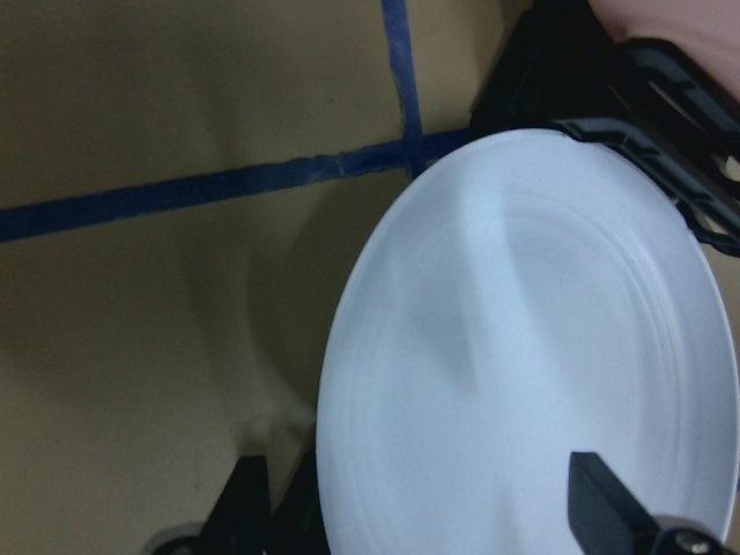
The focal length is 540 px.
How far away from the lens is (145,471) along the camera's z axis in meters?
0.194

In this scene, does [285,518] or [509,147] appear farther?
[285,518]

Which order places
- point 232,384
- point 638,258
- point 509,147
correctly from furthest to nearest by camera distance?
1. point 638,258
2. point 232,384
3. point 509,147

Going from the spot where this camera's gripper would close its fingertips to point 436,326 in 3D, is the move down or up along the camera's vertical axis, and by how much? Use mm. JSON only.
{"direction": "up", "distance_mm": 41}

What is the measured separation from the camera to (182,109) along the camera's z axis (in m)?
0.179

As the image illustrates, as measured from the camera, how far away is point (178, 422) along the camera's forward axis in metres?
0.196

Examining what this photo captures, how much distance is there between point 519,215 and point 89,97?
15.1 centimetres

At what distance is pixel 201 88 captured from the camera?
18.0 cm

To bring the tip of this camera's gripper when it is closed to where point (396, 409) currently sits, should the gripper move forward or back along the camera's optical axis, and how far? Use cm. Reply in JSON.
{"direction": "forward", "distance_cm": 2.7}

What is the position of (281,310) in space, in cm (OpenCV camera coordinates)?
(-3.4, 1.2, 20.2)

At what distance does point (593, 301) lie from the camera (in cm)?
22.6

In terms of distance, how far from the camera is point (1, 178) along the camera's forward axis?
0.163m

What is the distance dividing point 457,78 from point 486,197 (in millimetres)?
56

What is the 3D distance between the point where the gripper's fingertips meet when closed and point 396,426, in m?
0.028

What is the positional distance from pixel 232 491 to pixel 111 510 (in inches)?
3.74

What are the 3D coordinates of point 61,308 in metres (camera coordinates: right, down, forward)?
(-0.102, 0.009, 0.175)

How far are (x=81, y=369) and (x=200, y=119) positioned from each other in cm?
9.3

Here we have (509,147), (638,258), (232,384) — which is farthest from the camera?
(638,258)

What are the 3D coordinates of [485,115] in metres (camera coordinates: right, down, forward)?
(0.044, -0.064, 0.210)

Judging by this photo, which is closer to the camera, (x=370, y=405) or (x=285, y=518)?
(x=370, y=405)

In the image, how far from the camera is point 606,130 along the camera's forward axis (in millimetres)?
172

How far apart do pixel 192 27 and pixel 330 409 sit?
13.1 centimetres

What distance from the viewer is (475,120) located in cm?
21.4

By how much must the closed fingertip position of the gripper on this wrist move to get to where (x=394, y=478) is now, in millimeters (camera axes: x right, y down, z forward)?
(-5, 12, 26)

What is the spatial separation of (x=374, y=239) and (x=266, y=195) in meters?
0.059

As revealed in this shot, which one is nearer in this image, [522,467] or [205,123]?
[205,123]

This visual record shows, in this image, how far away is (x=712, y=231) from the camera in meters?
0.207
